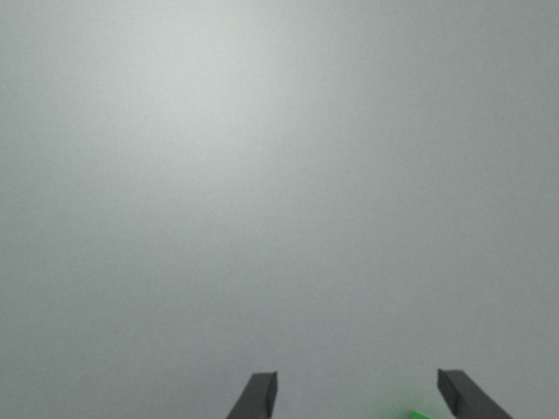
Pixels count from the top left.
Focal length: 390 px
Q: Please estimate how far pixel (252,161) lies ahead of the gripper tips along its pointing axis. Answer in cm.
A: about 5.5 cm
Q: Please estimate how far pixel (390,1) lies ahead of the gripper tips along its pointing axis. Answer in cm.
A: about 10.9 cm
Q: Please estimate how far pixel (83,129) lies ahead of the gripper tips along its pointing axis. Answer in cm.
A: about 3.2 cm
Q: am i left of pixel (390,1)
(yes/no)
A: yes
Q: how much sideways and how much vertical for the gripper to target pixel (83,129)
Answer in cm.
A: 9.6 cm left, then 7.9 cm up
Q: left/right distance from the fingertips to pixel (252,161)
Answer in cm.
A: 4.1 cm left
